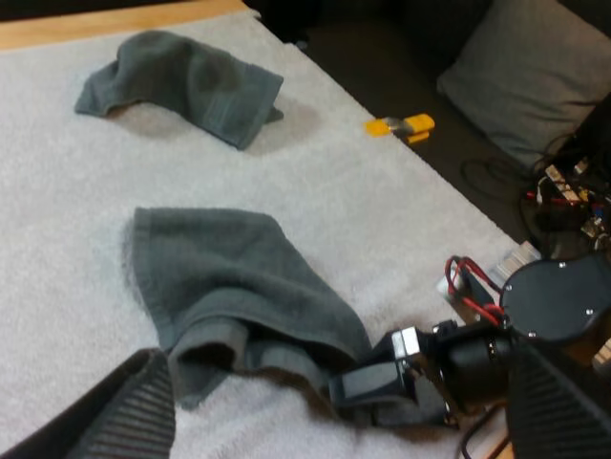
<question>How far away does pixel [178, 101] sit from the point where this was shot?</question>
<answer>682 millimetres from the camera.</answer>
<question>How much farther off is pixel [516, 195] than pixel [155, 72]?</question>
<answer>That's about 627 millimetres.</answer>
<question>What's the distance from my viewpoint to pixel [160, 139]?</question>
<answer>About 656 millimetres from the camera.</answer>
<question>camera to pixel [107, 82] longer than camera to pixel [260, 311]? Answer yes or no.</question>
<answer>yes</answer>
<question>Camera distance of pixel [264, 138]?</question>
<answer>I'd estimate 718 millimetres.</answer>
